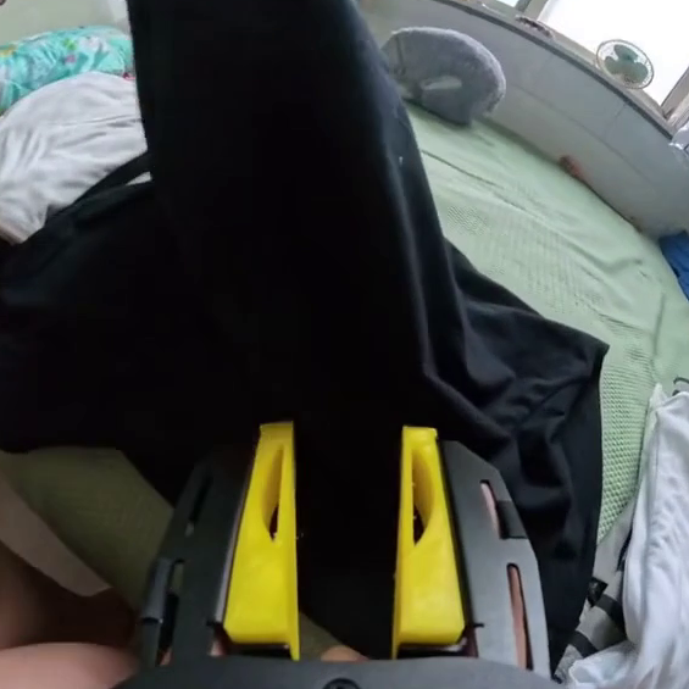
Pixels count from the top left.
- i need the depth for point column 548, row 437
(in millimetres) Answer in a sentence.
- The scene depth at point column 548, row 437 is 218 mm.
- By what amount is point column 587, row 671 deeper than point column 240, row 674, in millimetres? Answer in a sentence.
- Behind point column 240, row 674, at a greater camera distance, sits point column 587, row 671, by 69 mm.
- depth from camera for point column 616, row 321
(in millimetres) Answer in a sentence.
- The camera is separated from point column 616, row 321 by 396 mm.
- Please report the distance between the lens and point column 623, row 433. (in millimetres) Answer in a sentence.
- Seen from the camera, point column 623, row 433 lies at a depth of 261 mm.
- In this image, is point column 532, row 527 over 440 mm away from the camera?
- no
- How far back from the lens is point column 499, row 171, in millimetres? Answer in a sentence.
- From the lens, point column 499, row 171 is about 672 mm away.
